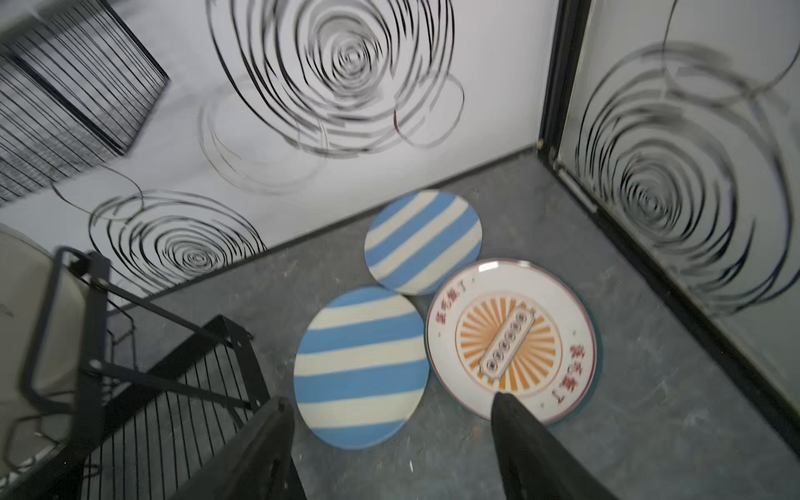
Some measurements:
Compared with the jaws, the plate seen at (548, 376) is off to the right.
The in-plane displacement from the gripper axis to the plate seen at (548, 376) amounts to 7 in right and 7 in down.
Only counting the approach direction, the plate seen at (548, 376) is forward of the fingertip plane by 7 in.
